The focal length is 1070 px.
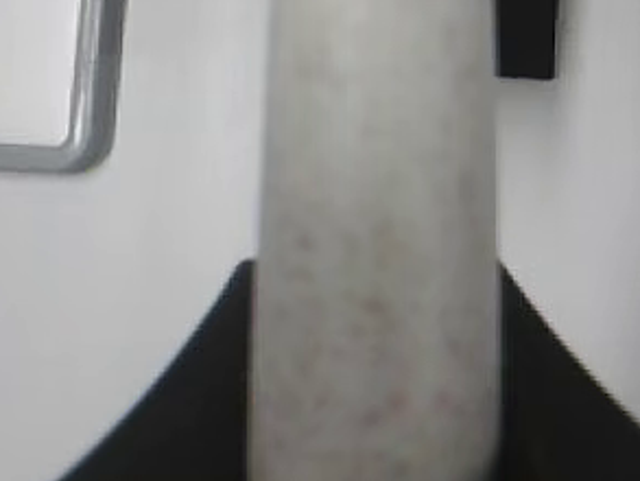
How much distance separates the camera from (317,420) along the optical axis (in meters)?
0.08

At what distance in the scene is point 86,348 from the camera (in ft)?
1.10

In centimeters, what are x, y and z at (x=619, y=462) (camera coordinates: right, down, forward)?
(2.2, 1.6, 8.0)

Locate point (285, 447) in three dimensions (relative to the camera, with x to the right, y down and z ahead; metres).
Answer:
(-0.003, 0.015, 0.083)

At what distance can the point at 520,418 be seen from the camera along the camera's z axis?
3.41 inches

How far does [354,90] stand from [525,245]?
0.24 meters

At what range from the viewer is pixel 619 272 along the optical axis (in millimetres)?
305

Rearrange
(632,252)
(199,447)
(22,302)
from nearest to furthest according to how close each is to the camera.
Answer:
(199,447), (632,252), (22,302)

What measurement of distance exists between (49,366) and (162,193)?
0.06 metres

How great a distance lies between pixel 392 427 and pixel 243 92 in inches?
9.90

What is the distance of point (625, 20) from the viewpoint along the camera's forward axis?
0.30 meters

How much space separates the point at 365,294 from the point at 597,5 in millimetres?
247

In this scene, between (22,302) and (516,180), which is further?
(22,302)

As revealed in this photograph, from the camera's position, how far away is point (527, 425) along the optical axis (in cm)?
8.5

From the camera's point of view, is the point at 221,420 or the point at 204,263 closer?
the point at 221,420

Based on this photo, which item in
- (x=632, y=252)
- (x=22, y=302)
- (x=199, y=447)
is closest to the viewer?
(x=199, y=447)

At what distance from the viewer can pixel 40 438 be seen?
1.116 ft

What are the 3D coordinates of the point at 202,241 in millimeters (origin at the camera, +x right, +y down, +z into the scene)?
(-35, 0, 328)

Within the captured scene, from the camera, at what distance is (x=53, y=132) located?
0.33 m

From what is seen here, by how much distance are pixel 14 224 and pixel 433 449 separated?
0.28m

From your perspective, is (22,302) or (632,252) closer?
(632,252)

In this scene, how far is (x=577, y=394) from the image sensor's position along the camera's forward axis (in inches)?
3.56
